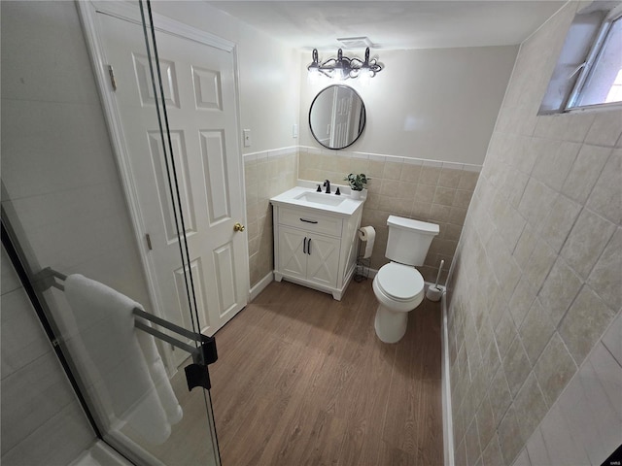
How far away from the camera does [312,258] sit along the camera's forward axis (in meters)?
2.27

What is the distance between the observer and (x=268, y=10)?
53.3 inches

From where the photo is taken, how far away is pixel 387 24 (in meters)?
1.46

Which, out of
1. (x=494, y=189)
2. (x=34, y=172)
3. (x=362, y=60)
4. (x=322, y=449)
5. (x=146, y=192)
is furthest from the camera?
(x=362, y=60)

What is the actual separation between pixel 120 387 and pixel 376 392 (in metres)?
1.31

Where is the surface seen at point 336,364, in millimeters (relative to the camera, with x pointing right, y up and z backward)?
(172, -881, -1712)

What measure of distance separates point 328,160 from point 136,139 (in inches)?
67.8

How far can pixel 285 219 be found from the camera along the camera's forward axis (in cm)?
222

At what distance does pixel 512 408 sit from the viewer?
2.61 feet

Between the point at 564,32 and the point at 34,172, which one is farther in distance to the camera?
the point at 564,32

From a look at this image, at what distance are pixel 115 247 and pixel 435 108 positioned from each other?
2251 mm

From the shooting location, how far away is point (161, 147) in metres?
0.67

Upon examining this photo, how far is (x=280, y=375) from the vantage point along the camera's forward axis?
162cm

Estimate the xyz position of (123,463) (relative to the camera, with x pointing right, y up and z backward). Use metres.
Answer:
(-0.78, -0.96, -1.07)

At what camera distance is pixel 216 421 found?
53.6 inches

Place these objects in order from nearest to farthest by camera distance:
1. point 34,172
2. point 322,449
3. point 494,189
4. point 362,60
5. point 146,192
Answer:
point 34,172, point 146,192, point 322,449, point 494,189, point 362,60

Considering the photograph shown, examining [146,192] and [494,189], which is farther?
[494,189]

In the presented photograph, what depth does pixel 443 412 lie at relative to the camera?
4.70ft

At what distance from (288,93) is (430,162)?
4.32ft

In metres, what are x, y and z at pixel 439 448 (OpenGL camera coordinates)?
(0.65, -1.08, -1.29)

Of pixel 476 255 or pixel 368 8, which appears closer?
pixel 368 8

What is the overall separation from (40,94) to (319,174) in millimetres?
1984

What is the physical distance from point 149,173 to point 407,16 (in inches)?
58.7
